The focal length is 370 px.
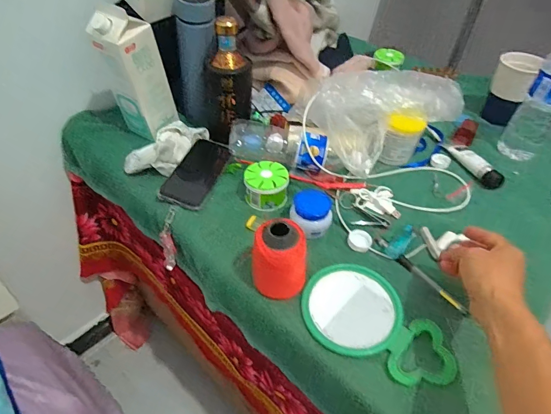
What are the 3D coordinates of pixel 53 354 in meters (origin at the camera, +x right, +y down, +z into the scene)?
(-0.409, 0.271, 0.669)

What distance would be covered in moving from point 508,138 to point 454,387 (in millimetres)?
495

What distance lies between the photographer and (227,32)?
0.575 m

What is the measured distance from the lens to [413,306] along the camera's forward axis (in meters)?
0.474

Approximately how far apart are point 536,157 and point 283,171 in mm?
460

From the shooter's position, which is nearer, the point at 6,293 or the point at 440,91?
the point at 440,91

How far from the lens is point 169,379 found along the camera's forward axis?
3.883 ft

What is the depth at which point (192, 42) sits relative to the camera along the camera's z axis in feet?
2.082

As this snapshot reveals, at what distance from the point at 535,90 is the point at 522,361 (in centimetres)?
50.7

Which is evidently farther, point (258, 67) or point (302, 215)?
point (258, 67)

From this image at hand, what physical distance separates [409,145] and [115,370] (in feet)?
3.532

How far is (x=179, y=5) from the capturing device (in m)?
0.586

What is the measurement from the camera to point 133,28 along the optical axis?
53.6 cm

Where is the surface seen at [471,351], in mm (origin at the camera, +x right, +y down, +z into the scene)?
(221, 163, 425)

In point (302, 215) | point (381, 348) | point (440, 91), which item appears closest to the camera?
point (381, 348)

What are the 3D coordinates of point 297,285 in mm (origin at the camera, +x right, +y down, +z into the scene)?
(27, 96, 454)

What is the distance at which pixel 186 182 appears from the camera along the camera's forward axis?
0.642 meters

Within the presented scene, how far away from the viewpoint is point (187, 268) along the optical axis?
57.6 centimetres

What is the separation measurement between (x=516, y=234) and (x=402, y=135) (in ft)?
0.757

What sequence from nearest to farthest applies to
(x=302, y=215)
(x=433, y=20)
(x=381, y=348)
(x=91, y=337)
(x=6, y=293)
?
(x=381, y=348) → (x=302, y=215) → (x=6, y=293) → (x=91, y=337) → (x=433, y=20)

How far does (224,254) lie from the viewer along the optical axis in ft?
1.661

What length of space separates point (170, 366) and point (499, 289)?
1090 mm
